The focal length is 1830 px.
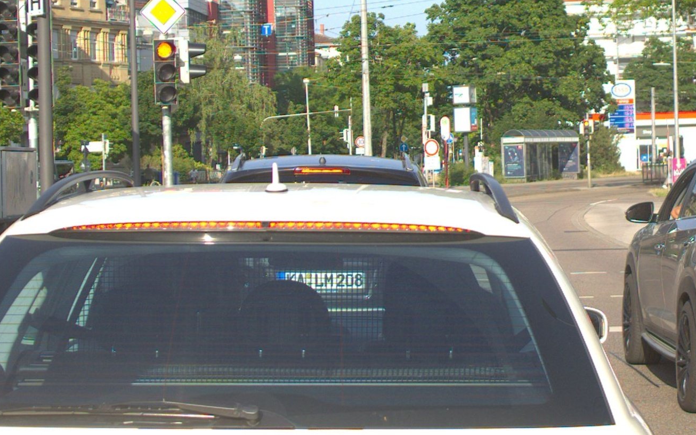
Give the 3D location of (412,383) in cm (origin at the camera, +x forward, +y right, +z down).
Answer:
(392, 14, 35)

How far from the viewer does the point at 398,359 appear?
3.41 meters

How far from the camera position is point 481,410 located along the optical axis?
11.6 ft

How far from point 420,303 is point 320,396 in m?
0.27

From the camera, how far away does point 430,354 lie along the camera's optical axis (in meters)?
3.42

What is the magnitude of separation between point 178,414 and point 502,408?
60 centimetres

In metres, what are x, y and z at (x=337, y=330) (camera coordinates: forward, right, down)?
(3.42, -0.02, 0.21)

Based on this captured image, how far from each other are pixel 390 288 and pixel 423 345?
0.16 metres

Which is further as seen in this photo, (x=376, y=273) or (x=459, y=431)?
(x=376, y=273)

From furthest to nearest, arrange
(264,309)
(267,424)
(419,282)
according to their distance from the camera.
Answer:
(419,282) → (264,309) → (267,424)

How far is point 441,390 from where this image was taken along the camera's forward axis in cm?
392

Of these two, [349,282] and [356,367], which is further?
[349,282]

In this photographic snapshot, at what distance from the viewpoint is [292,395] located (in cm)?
340

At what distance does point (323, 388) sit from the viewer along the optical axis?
11.2 feet

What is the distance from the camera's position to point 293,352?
343cm

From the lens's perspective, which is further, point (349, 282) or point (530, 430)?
point (349, 282)

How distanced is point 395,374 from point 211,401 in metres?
0.40

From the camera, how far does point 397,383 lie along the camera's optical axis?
3917 mm

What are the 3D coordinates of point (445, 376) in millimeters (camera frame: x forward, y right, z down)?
(3824, 204, 329)

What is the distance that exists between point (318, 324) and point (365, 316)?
10 centimetres

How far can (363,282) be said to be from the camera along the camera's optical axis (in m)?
3.67

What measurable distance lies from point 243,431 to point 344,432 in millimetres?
190

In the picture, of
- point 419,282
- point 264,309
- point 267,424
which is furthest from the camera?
point 419,282
